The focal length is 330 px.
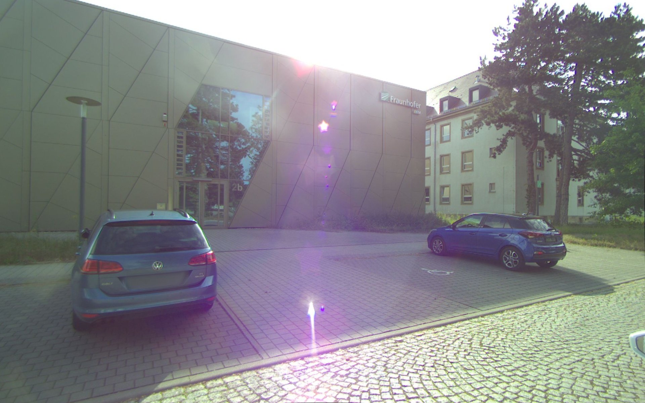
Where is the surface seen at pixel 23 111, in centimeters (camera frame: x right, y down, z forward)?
(-1256, -369, 1377)

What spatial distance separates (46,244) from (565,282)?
1274 centimetres

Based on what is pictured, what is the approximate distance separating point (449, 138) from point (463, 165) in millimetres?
3287

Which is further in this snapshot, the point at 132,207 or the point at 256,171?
the point at 256,171

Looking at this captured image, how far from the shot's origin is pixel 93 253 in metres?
3.65

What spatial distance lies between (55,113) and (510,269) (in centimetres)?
1830

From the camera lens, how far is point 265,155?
19.0 meters

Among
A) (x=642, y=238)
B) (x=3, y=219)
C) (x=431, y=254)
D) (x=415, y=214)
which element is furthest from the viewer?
(x=415, y=214)

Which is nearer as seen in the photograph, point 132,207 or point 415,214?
point 132,207

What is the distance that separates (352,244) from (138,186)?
35.6 feet

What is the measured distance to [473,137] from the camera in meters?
35.1

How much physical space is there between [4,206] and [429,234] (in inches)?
664

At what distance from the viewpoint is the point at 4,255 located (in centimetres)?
800

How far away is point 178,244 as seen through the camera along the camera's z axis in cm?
408

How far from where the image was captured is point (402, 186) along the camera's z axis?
24365 mm

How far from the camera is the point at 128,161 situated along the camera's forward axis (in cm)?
1569

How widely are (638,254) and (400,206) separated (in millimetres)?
13881

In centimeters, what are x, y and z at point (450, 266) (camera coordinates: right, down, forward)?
(334, 159, 877)

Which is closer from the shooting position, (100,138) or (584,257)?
(584,257)

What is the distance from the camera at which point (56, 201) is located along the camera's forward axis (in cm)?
1432

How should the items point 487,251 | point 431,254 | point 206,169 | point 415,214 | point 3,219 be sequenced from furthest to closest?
point 206,169
point 415,214
point 3,219
point 431,254
point 487,251

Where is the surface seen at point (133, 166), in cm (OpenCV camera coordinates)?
(-913, -170, 1580)

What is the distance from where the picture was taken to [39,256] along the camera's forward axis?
8.32 metres
